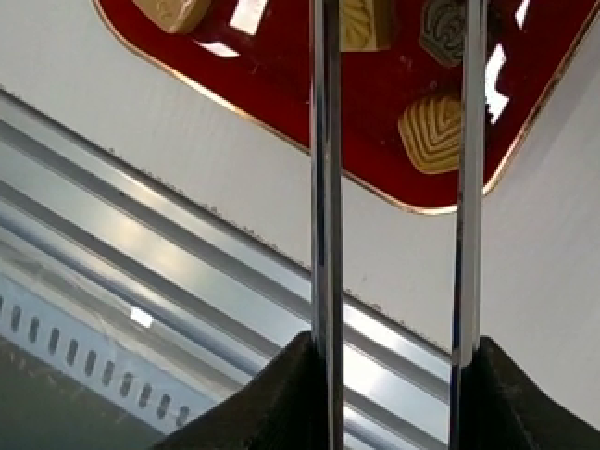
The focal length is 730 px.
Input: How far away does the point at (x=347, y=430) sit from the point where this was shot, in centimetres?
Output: 33.5cm
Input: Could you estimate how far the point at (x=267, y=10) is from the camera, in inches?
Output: 10.7in
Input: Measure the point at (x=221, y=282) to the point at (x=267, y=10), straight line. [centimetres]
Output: 12.2cm
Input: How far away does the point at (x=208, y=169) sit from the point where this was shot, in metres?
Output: 0.312m
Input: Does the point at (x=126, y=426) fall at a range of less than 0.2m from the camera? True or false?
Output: false
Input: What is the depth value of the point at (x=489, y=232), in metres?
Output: 0.271m
